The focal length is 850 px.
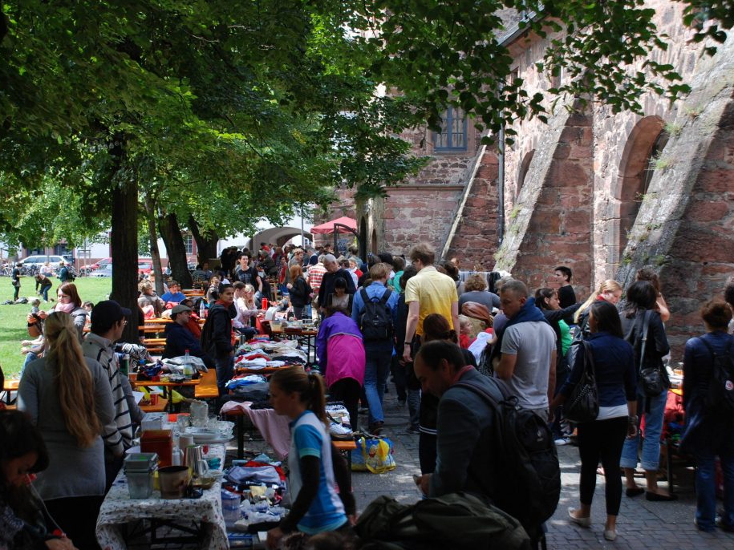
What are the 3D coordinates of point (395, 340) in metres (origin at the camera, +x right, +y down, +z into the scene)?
(0.35, 0.81, 10.47)

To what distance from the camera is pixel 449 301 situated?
911 cm

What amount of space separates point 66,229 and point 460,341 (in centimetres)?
3019

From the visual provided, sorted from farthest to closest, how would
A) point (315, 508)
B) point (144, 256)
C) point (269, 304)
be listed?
point (144, 256)
point (269, 304)
point (315, 508)

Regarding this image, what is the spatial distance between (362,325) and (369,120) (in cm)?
593

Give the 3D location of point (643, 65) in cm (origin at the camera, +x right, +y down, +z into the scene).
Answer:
(247, -187, 763)

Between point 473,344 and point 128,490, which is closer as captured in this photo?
point 128,490

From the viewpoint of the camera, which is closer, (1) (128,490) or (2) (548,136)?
(1) (128,490)

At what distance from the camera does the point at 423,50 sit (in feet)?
23.7

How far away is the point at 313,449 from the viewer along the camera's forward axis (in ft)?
13.6

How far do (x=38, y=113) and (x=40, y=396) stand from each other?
8.04ft

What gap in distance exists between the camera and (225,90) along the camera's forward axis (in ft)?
38.9

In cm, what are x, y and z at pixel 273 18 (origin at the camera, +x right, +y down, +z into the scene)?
(-97, -267, 882)

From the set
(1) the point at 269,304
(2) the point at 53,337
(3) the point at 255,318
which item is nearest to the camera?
(2) the point at 53,337

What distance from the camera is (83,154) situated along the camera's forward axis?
12840 mm

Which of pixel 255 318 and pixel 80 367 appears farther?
pixel 255 318

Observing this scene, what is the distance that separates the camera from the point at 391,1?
7192 millimetres

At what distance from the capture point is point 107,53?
7.05 metres

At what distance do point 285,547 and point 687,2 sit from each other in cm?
583

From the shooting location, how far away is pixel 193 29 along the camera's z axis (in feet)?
28.6

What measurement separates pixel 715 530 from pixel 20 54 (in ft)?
24.0

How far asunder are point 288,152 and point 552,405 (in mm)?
13988

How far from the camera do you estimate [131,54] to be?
11.4m
